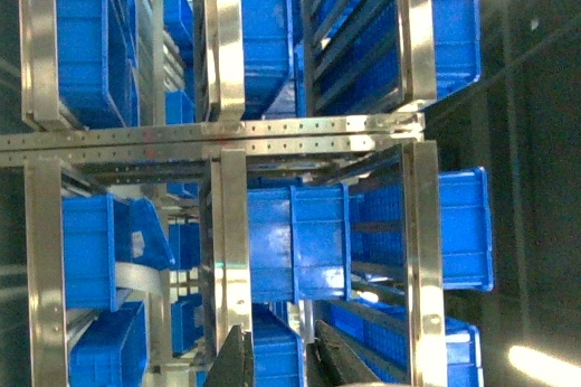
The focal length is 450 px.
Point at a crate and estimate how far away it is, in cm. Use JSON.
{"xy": [298, 229], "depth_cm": 132.6}
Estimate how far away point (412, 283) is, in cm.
129.3
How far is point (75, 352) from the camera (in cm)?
140.0
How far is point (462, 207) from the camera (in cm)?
129.3
